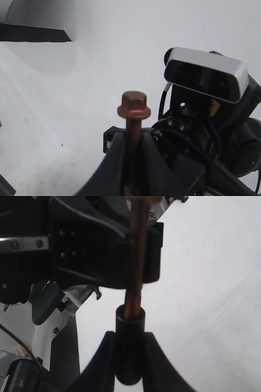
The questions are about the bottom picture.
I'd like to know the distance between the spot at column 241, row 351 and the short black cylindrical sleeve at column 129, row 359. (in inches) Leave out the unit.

10.0

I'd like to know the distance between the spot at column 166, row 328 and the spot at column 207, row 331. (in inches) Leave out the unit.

3.3

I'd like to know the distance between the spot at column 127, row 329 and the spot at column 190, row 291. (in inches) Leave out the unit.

13.4

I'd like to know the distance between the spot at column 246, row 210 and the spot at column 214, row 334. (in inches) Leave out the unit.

12.2

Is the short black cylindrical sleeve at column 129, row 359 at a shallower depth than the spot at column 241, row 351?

Yes

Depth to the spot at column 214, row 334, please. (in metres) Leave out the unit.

0.330

